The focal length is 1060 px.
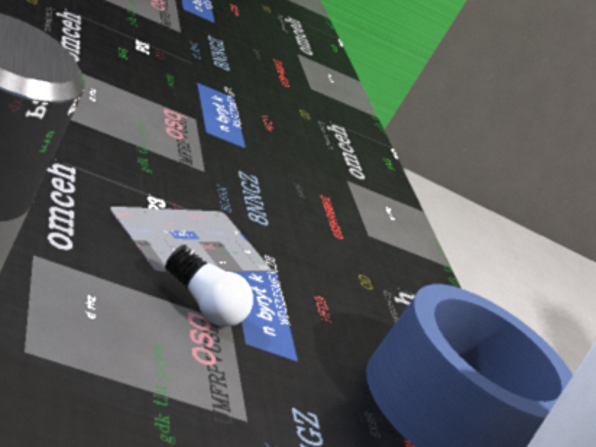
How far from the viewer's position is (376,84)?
256.3 centimetres

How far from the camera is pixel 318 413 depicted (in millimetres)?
512

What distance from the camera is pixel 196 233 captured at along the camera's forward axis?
594 millimetres

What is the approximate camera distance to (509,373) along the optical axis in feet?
1.948

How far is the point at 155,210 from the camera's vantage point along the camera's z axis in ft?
1.944

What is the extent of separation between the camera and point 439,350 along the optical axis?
0.520 meters
